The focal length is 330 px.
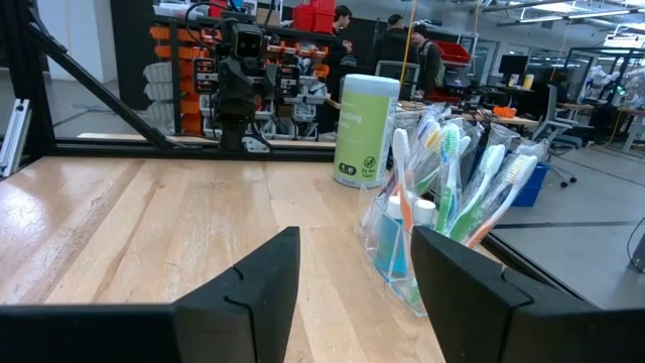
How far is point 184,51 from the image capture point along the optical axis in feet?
8.288

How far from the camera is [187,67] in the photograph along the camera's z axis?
2588mm

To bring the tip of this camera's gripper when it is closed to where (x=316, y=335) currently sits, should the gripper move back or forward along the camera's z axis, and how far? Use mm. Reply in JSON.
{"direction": "forward", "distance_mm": 193}

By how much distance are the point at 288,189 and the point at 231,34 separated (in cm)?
29.0

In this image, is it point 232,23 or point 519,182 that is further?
point 232,23

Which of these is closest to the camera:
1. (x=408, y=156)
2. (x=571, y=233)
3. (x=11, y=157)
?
(x=408, y=156)

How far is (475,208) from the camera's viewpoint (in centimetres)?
26.9

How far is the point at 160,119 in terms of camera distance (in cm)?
280.2

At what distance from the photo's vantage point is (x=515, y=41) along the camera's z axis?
4885 mm

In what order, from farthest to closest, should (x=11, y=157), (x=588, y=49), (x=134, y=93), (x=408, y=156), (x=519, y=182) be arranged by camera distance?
1. (x=588, y=49)
2. (x=134, y=93)
3. (x=11, y=157)
4. (x=408, y=156)
5. (x=519, y=182)

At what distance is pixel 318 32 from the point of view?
2173mm

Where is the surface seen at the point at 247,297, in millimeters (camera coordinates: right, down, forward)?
(-14, 22, 61)

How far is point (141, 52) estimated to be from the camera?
10.761 ft

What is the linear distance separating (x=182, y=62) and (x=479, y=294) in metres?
2.903

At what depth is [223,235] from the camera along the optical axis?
0.439 m

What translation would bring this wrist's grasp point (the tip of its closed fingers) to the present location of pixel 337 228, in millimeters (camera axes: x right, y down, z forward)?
(10, 52, 386)

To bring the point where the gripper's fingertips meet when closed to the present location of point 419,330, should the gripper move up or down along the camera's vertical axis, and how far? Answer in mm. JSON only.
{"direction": "down", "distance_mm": 128}

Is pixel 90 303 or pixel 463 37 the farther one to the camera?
pixel 463 37

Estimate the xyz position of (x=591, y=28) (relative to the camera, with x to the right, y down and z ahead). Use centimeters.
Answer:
(384.6, -219.7, 465.6)

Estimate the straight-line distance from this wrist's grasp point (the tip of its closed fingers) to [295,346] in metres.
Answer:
0.223

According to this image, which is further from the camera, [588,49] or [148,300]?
[588,49]

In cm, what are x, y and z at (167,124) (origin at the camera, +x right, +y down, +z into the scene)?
(-134.1, -49.3, 280.9)

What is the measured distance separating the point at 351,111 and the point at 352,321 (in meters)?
0.395

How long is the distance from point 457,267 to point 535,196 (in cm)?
342.5

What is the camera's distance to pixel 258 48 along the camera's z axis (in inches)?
22.31

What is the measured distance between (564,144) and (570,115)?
3.065 ft

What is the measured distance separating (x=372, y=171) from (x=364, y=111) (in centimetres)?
11.9
